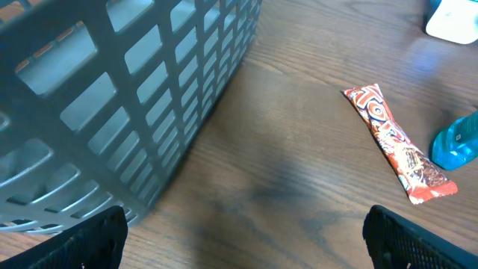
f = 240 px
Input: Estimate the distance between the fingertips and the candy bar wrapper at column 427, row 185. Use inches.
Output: Distance is 10.9 inches.
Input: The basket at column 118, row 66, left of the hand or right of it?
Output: It's left for the basket at column 118, row 66.
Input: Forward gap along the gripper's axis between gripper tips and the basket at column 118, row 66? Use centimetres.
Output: 4.6 centimetres.
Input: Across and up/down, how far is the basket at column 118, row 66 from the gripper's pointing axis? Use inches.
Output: Move 2.3 inches to the left and 2.0 inches up.
